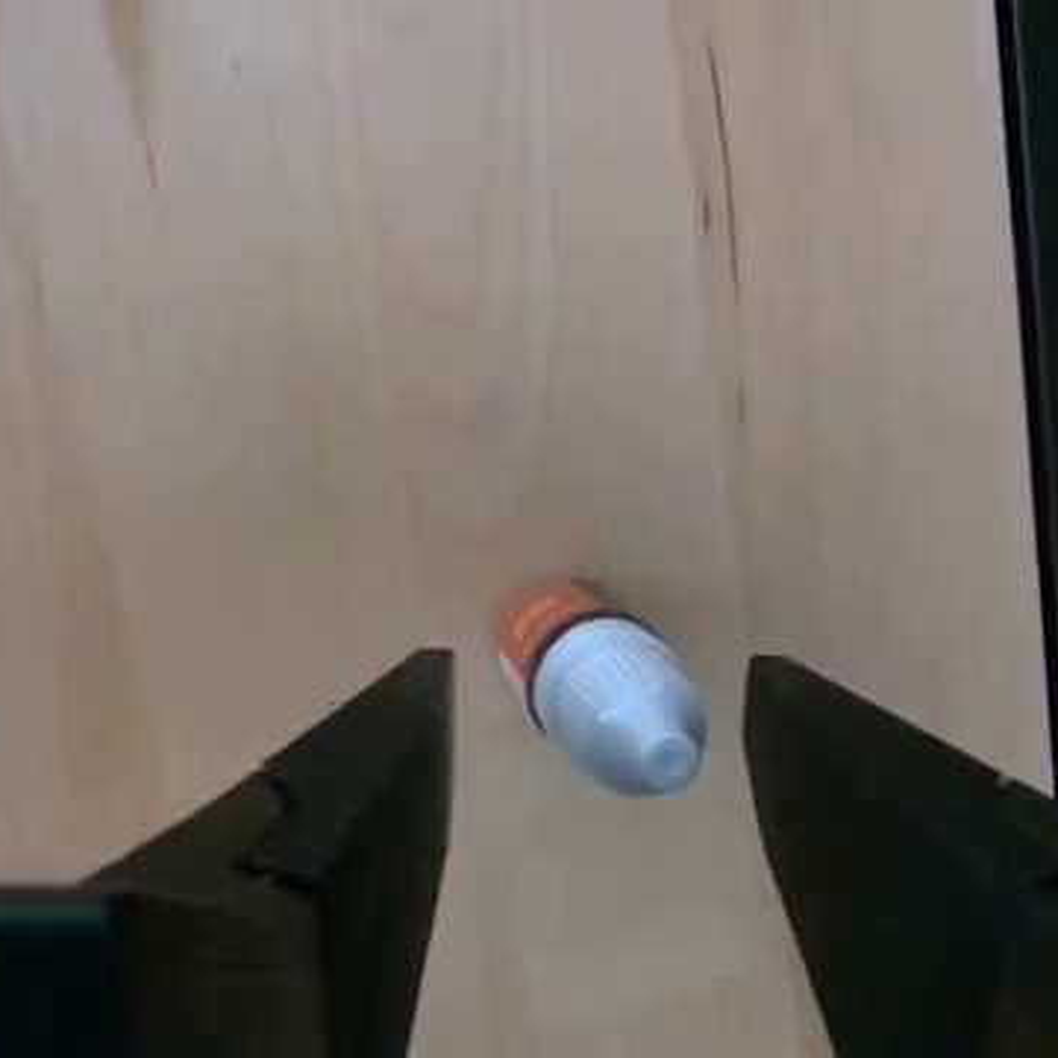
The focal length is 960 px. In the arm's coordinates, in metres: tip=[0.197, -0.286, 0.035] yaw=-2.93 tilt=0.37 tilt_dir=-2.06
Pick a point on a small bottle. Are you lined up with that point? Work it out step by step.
Small bottle: pixel (592, 671)
Going straight down, the gripper lands at: (618, 703)
Error right in the image ≈ -0.004 m
Error up in the image ≈ 0.004 m
Image right, in the arm's axes = (cos(yaw), sin(yaw)) = (cos(-2.93), sin(-2.93)) = (-0.978, -0.210)
Image up, in the arm's axes = (-sin(yaw), cos(yaw)) = (0.210, -0.978)
Move = error right × image right + error up × image up = -0.004 × (-0.978, -0.210) + 0.004 × (0.210, -0.978) = (0.005, -0.003) m
Target = tip + move = (0.197, -0.286) + (0.005, -0.003) = (0.202, -0.289) m
Distance to move = √(0.005² + (-0.003)²) = 0.006 m
Lined up (within 0.02 m)? 0.006 < 0.02, so yes
